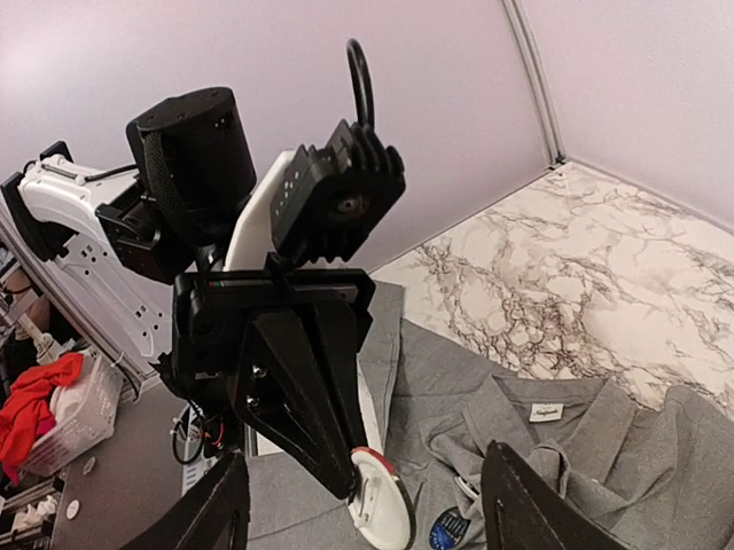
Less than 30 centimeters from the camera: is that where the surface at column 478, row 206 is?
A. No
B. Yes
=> A.
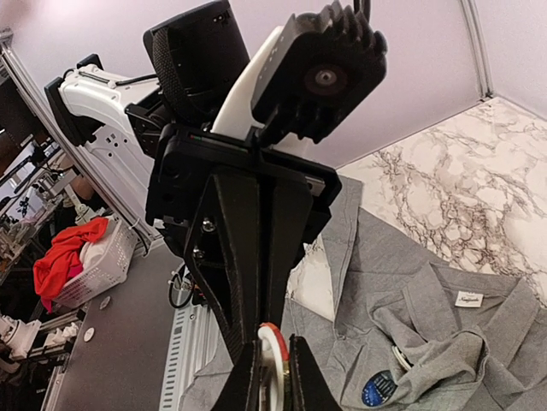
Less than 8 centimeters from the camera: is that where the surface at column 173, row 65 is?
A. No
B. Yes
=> A.
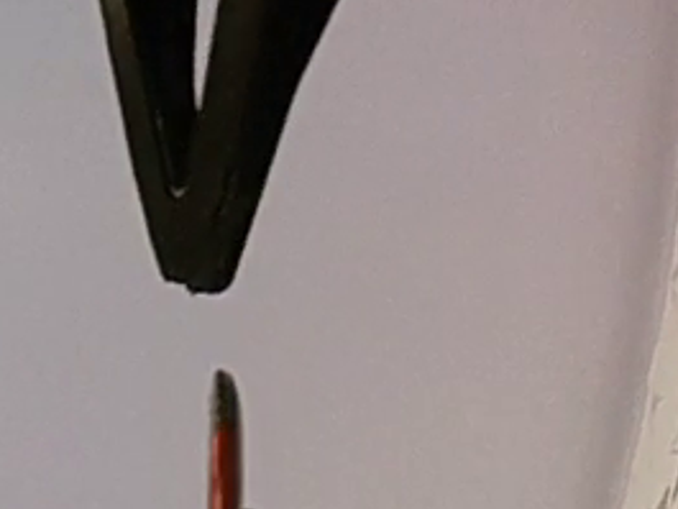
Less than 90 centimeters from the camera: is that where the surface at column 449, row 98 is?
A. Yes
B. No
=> A.
